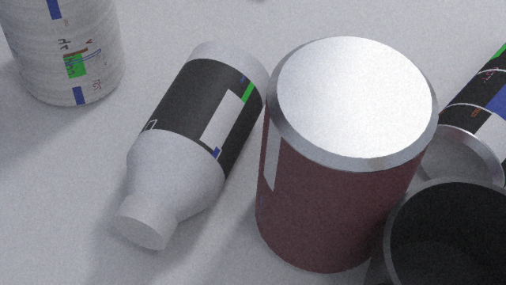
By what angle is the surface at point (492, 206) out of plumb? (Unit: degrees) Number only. 2
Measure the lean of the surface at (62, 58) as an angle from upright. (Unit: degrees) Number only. 0
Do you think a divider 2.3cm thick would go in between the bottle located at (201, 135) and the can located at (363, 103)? No
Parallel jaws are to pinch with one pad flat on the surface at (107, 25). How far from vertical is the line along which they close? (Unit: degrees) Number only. 90
